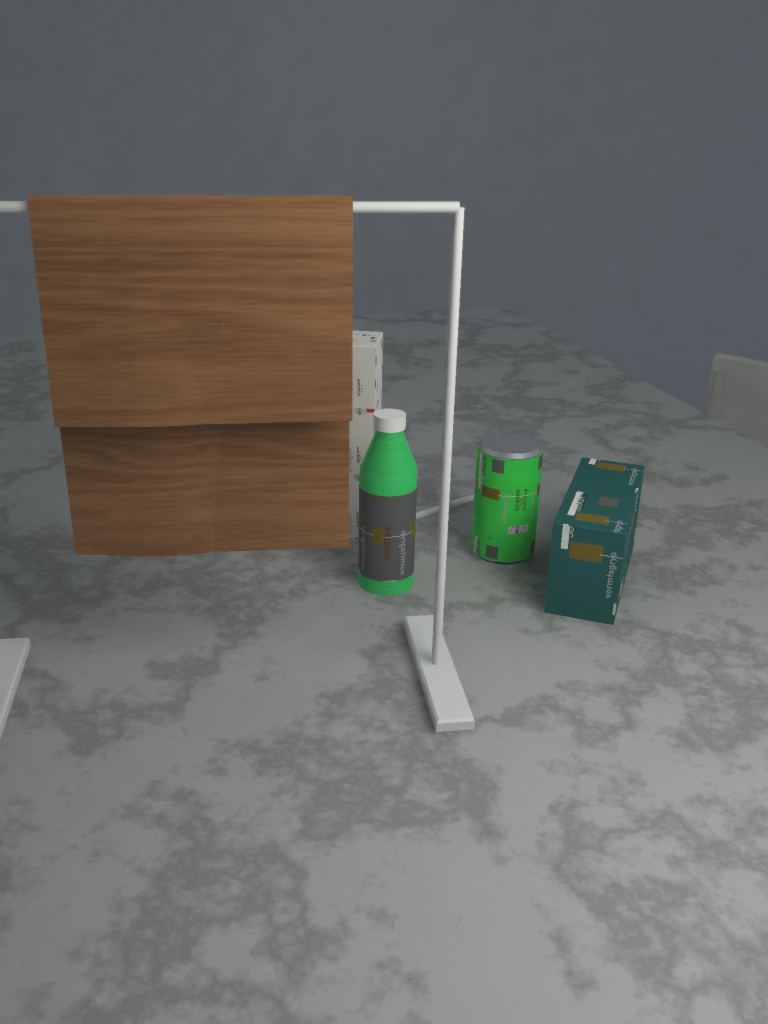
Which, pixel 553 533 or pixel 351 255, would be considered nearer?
pixel 351 255

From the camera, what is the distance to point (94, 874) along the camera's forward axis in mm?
638

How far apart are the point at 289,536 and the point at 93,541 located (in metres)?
0.149

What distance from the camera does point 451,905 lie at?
620 mm

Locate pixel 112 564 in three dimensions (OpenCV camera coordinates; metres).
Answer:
(-0.274, 0.053, 1.018)

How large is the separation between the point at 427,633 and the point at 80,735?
30.1 centimetres

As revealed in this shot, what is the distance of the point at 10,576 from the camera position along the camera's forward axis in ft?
3.251

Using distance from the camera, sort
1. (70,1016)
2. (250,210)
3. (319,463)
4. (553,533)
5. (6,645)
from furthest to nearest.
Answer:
(553,533)
(6,645)
(319,463)
(250,210)
(70,1016)

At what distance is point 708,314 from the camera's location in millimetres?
3561

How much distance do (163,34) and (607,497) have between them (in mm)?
2650

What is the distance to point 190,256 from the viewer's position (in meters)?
0.672

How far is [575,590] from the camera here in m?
0.928

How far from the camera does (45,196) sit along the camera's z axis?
0.649 metres

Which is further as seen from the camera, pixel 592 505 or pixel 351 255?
pixel 592 505

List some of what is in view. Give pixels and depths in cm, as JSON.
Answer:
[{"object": "box", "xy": [593, 540], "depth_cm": 90.2}]

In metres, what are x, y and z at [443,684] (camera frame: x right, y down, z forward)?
(0.048, 0.140, 0.816)

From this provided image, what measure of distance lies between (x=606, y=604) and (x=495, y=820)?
294 mm

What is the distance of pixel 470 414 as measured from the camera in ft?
4.796
